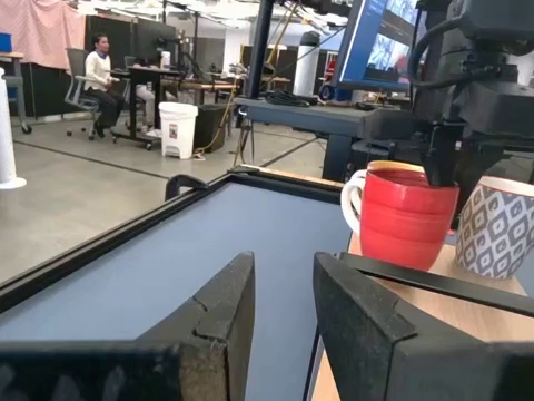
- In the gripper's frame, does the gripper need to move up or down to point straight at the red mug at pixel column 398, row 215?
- Down
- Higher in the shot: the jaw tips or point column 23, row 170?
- Point column 23, row 170
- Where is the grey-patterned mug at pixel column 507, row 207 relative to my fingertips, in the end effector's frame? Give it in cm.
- 26.6 centimeters right, 8.1 centimeters down and 26.6 centimeters forward
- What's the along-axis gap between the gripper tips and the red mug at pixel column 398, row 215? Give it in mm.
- 228 millimeters
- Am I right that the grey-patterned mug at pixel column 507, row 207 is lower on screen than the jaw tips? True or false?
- False
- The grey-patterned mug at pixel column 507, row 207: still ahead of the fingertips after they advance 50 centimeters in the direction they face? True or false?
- False
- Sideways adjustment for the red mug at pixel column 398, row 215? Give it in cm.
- 13.1 centimeters right
